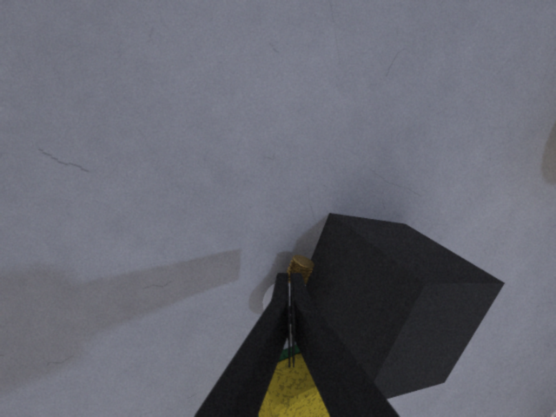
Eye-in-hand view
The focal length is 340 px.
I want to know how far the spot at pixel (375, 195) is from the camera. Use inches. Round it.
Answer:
Close to 7 in.
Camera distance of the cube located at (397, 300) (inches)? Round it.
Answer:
Looks like 5 in.
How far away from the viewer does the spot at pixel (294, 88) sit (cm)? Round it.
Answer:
Approximately 14 cm.
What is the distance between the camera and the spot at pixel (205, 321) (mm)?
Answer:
The camera is 171 mm from the spot at pixel (205, 321).
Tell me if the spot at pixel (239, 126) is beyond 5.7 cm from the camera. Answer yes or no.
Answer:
yes
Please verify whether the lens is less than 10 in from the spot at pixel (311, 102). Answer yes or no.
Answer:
yes
